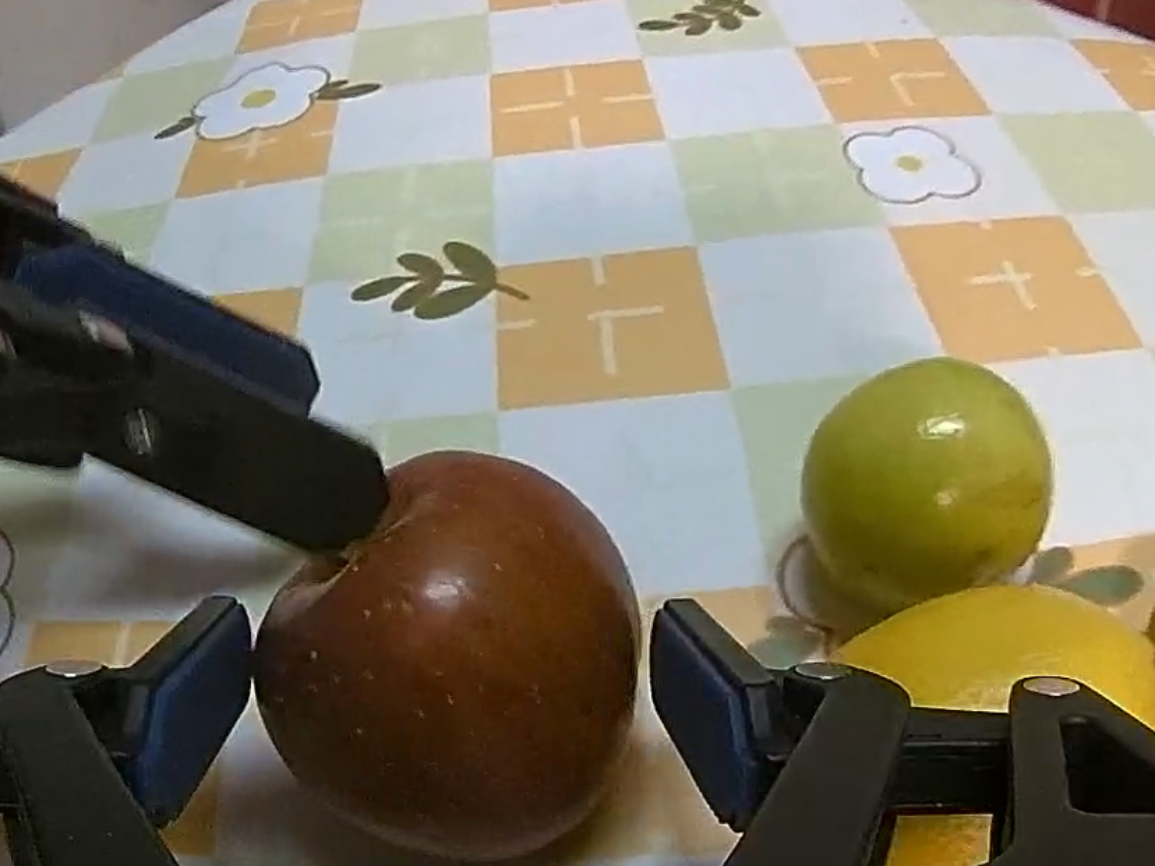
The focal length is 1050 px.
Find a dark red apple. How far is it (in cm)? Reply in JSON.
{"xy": [452, 658], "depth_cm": 12.0}
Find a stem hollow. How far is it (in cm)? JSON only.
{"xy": [338, 578], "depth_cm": 12.9}
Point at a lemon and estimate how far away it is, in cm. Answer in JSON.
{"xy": [1005, 643], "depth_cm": 12.5}
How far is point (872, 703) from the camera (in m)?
0.087
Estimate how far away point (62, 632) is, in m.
0.223
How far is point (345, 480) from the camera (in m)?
0.133
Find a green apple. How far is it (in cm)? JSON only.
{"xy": [925, 484], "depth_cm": 16.0}
